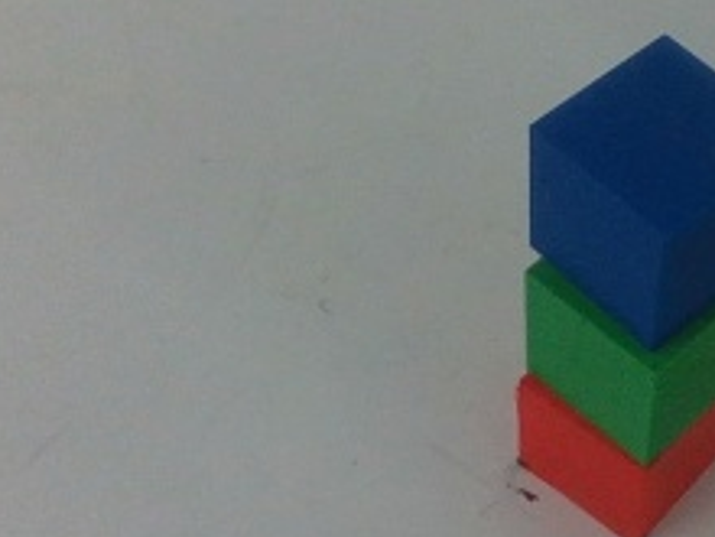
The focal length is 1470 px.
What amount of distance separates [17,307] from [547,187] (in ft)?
0.754

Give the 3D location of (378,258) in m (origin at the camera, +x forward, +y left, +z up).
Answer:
(0.536, -0.008, 0.004)

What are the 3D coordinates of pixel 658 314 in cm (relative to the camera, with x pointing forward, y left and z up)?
(36.5, -7.6, -1.1)

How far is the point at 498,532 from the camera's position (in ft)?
1.526

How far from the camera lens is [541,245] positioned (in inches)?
15.44

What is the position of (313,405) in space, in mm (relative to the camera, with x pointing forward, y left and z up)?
(499, 15, -46)

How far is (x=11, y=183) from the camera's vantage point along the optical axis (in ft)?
1.859

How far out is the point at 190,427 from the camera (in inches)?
19.56

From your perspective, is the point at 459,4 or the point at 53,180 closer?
the point at 53,180

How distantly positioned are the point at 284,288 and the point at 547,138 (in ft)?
0.611

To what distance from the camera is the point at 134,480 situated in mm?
486

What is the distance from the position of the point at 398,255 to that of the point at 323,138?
6.5 cm

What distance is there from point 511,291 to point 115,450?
0.480 feet

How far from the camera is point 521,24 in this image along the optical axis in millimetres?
610

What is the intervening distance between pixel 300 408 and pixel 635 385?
5.76 inches

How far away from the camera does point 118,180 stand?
565 millimetres

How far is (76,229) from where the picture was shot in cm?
55.1

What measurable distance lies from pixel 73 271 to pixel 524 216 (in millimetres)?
164

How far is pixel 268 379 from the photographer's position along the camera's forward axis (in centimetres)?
50.6
